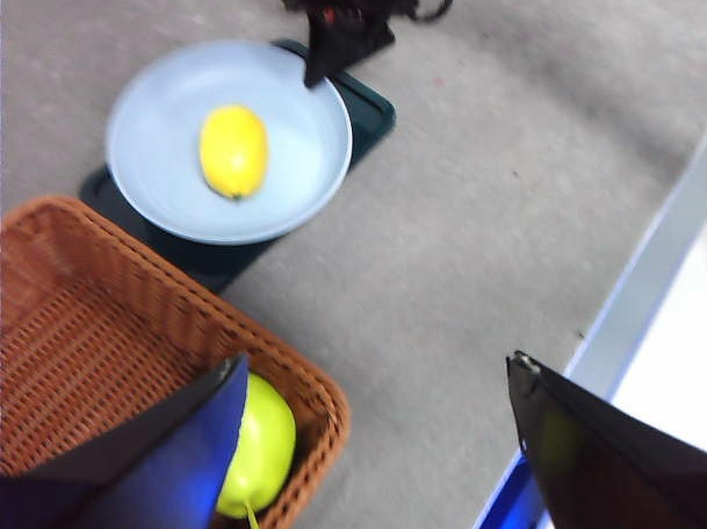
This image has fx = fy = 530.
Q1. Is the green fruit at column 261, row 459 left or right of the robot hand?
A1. left

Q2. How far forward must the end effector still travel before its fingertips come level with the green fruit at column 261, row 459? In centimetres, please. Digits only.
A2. 13.7

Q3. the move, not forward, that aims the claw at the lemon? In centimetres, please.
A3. 12.2 left; 0.9 up

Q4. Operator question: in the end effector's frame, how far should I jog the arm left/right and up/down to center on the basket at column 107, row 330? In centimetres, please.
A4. 21.0 left; 11.9 down

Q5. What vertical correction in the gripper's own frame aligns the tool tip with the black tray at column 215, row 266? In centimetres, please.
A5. 8.4 down

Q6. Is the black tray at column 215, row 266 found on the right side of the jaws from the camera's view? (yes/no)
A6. No

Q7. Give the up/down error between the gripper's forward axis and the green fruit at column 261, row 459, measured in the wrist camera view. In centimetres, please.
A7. 13.8 down

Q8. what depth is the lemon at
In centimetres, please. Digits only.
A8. 43.5

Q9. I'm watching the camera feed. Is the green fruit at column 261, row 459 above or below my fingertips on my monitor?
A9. Below

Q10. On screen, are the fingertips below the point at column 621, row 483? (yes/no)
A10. No

